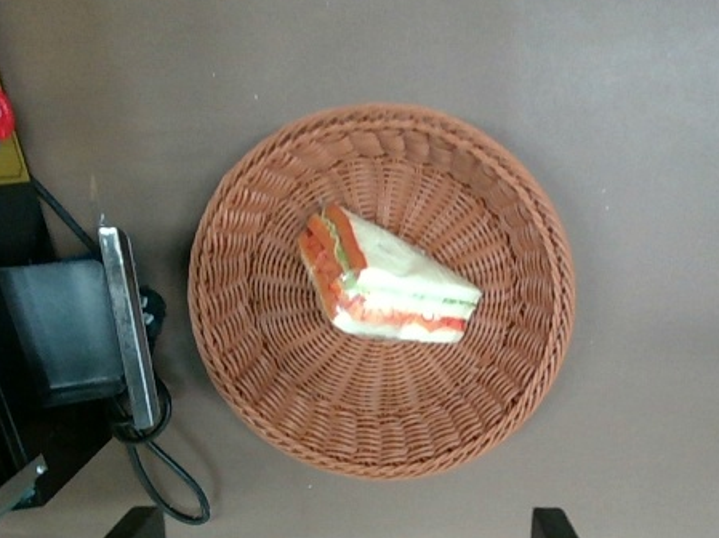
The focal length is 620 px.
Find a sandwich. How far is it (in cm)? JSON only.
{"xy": [388, 285], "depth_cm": 40.1}
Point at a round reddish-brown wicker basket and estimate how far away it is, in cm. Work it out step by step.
Pixel: (268, 405)
Endpoints: (189, 291), (575, 291)
Span in the image = 575 - 189 = 386 px
Physical span ~ 29.5 cm
Depth = focal length * physical span / span in the image = 620 * 29.5 / 386 = 47.4 cm
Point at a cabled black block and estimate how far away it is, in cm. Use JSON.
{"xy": [68, 333], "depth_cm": 47.5}
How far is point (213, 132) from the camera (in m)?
0.497
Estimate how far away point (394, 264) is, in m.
0.418
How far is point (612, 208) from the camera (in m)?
0.506
